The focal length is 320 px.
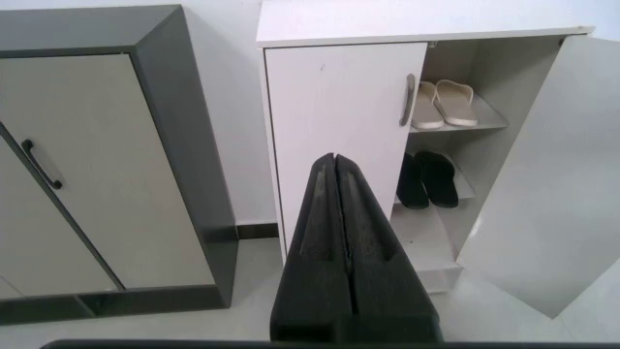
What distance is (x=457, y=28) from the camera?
475 mm

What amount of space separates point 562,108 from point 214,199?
2.492ft

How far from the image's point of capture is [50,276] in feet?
2.60

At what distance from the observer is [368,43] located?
0.46m

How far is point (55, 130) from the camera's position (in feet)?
1.72

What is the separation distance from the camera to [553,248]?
0.67 meters

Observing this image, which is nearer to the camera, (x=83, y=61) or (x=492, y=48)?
(x=83, y=61)

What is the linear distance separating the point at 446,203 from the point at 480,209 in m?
0.08

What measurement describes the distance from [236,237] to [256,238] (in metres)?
0.07

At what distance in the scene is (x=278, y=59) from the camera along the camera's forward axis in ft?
1.51

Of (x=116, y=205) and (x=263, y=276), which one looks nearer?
(x=116, y=205)

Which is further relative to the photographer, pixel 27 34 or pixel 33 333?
pixel 33 333

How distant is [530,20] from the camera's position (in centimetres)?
50.4

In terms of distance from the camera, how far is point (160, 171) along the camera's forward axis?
0.59m

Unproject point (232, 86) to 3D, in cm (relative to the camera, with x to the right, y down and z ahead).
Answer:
(-18.2, -22.4, 78.2)

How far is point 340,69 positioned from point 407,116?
147mm

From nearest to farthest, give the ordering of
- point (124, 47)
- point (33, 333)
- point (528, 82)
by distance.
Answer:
point (124, 47)
point (528, 82)
point (33, 333)

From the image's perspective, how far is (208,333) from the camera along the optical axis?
909 mm

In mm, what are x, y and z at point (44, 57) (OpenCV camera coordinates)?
(-370, -170, 450)

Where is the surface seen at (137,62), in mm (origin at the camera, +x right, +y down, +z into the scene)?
(-246, -168, 462)

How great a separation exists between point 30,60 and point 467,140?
0.88m

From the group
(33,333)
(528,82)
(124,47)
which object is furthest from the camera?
(33,333)

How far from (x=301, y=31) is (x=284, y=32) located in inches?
1.02
